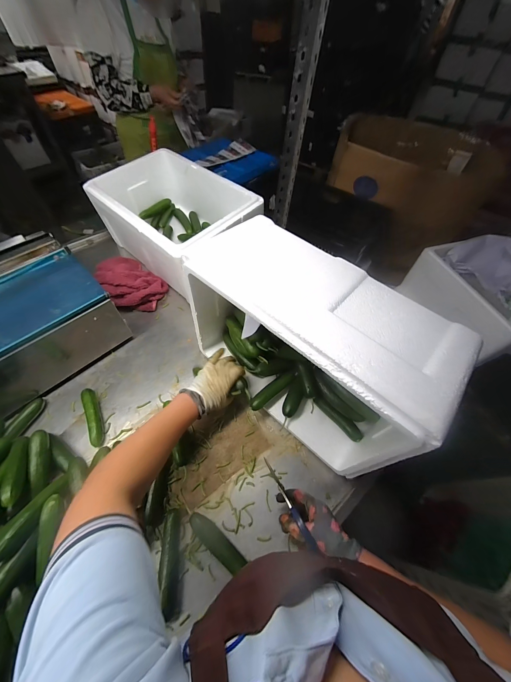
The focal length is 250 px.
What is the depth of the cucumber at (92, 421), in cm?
54.3
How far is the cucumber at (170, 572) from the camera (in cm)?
42.1
